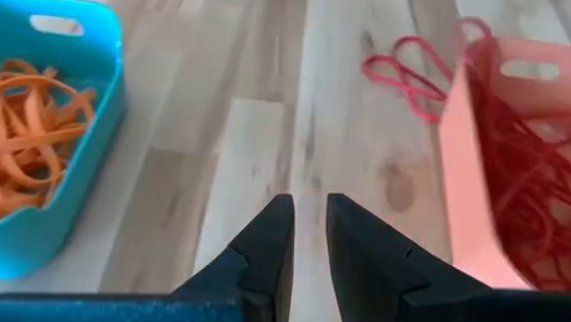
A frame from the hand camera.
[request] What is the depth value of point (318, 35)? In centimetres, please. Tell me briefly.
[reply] Point (318, 35) sits 31.6 centimetres from the camera.
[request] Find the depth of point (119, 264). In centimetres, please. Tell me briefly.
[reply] The distance between the lens and point (119, 264) is 20.3 centimetres.
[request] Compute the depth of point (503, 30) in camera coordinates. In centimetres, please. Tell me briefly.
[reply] In this image, the depth of point (503, 30) is roughly 33.3 centimetres.
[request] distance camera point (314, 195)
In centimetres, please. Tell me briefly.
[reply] The camera is separated from point (314, 195) by 23.3 centimetres.
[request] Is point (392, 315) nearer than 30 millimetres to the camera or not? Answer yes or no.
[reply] no
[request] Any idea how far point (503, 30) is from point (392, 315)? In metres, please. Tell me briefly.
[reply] distance from point (503, 30) to point (392, 315) is roughly 0.343 metres
